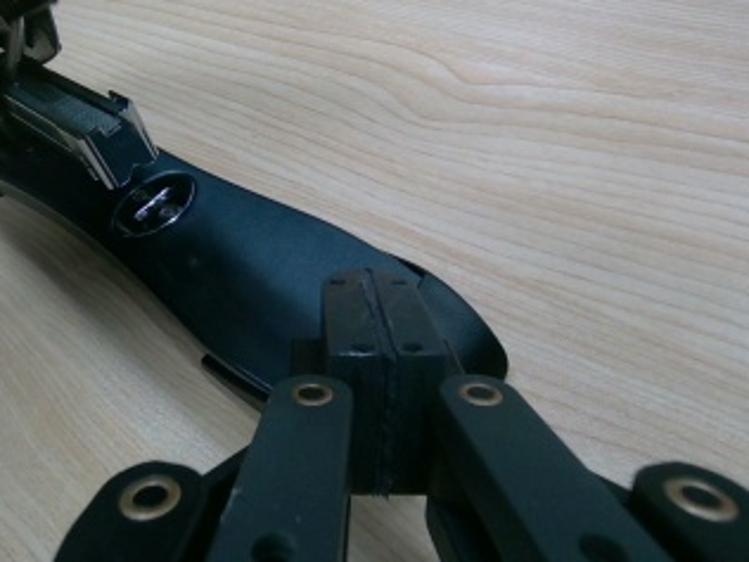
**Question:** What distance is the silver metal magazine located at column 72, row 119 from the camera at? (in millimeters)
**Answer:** 141 mm

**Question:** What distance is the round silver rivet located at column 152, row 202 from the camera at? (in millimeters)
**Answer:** 155 mm

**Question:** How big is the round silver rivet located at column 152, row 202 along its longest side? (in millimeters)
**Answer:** 26 mm

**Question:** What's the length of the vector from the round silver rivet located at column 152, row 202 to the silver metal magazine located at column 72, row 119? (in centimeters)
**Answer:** 3 cm

